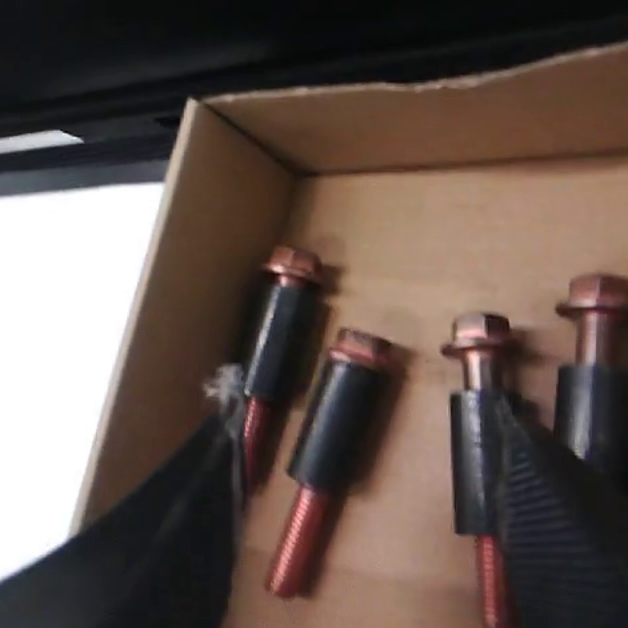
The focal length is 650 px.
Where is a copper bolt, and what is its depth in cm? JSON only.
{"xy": [603, 306], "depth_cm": 15.5}
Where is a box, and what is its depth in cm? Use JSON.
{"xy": [463, 194], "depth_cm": 19.7}
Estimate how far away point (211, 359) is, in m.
0.18
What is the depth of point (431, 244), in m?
0.20
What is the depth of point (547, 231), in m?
0.18
